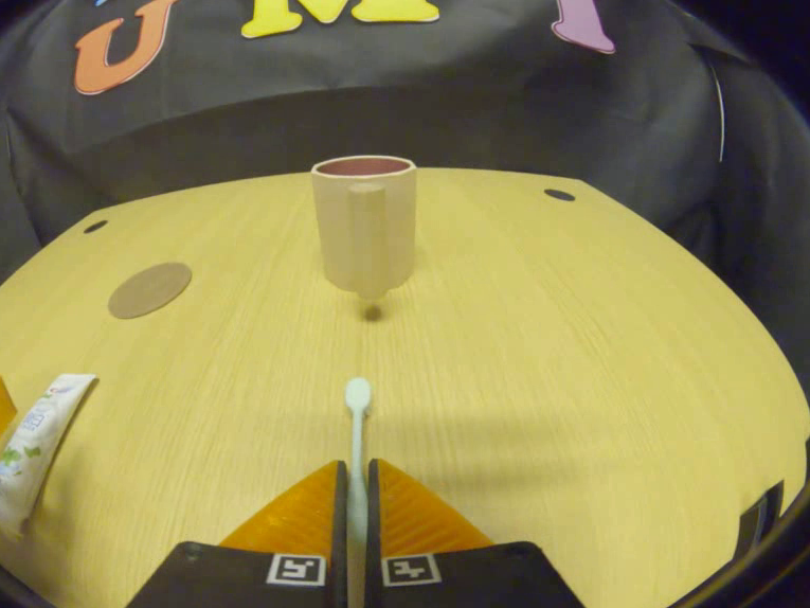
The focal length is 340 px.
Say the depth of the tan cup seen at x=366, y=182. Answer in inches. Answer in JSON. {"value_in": 8.0}
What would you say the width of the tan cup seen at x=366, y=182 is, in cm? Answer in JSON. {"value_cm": 7.0}
